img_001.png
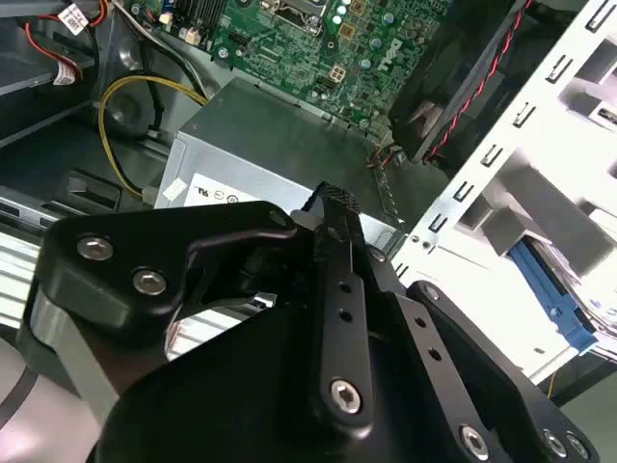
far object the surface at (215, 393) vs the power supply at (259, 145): The power supply at (259, 145)
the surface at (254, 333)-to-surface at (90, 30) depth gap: 193 millimetres
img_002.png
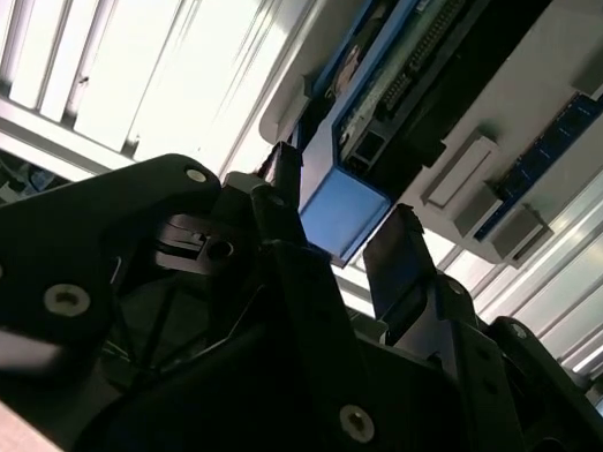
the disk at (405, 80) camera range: 126 millimetres
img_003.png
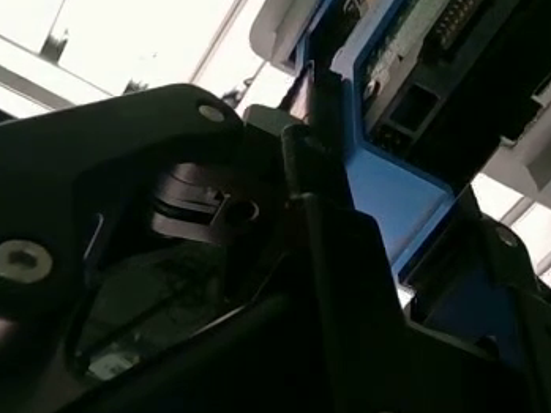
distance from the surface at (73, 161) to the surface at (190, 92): 31 millimetres
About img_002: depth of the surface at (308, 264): 93 millimetres
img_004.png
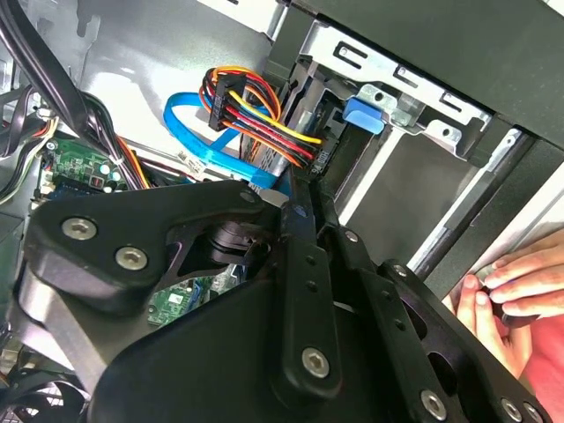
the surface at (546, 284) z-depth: 347 millimetres
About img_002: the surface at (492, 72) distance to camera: 122 millimetres
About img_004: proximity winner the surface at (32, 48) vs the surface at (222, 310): The surface at (222, 310)
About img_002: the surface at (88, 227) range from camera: 80 millimetres
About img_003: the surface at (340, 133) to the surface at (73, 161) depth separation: 43 millimetres
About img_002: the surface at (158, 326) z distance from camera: 1305 millimetres
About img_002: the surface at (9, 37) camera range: 267 millimetres
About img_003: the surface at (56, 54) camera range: 293 millimetres
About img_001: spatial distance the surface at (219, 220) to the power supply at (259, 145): 142 millimetres
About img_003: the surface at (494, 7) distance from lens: 112 millimetres
